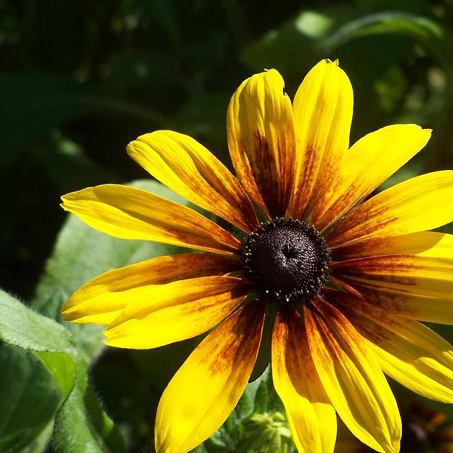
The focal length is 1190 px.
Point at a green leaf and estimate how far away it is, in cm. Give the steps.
Pixel: (90, 263)
Opposite edges: (51, 317), (158, 183)
Size in pixels = sqrt((158 - 51)**2 + (317 - 183)**2) = 171 px
Physical size ~ 4.0 cm
Distance from the camera = focal length * physical size / size in pixels = 1190 * 4.0 / 171 = 27.8 cm
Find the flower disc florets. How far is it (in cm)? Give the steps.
Pixel: (286, 260)
Opposite edges: (249, 234), (323, 285)
Size in pixels = sqrt((323 - 249)**2 + (285 - 234)**2) = 90 px
Physical size ~ 1.8 cm
Distance from the camera = focal length * physical size / size in pixels = 1190 * 1.8 / 90 = 23.8 cm
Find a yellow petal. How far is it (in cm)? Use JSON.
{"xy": [434, 287], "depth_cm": 23.4}
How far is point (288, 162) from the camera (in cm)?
24.4
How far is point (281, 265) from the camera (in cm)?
24.0
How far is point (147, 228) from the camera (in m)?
0.229
